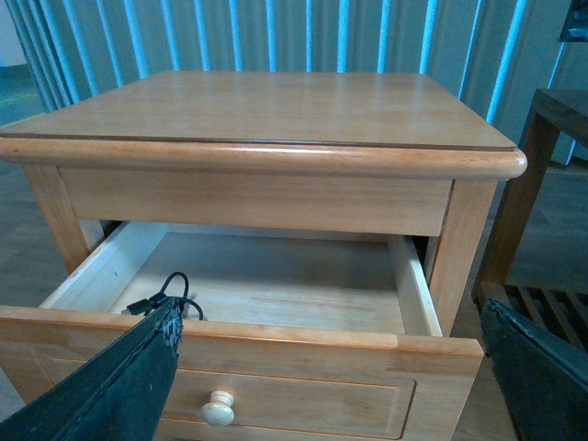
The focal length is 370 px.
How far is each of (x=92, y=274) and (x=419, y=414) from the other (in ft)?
1.11

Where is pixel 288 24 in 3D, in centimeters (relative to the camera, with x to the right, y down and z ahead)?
(-2.3, -80.2, 145.2)

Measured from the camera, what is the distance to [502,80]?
1401mm

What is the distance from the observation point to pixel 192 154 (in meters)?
0.31

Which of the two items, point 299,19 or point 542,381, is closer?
point 542,381

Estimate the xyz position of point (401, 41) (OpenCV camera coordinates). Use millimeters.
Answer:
(416, -711, 1409)

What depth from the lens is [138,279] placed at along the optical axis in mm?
464

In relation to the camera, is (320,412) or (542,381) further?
(320,412)

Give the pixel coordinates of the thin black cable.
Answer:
(170, 292)

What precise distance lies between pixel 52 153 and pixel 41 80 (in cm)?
181.5

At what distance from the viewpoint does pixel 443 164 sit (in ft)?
0.98

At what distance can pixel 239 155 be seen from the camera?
31.1 cm

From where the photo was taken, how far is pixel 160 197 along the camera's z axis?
354 millimetres

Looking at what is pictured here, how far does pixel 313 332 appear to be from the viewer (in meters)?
0.25

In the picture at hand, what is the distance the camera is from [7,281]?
3.132 ft

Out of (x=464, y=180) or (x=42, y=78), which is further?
(x=42, y=78)

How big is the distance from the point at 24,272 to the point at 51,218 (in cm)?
78.3

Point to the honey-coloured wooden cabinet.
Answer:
(267,105)

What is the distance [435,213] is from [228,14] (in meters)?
1.47
